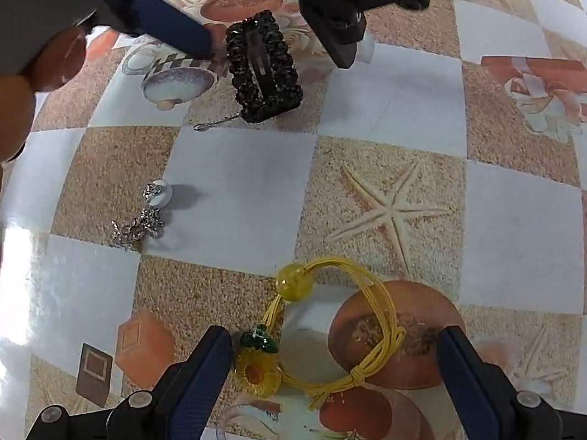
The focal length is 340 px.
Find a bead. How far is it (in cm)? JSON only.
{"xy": [294, 282], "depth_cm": 11.8}
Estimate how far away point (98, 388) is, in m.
0.114
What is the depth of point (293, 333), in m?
0.122
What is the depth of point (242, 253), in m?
0.129
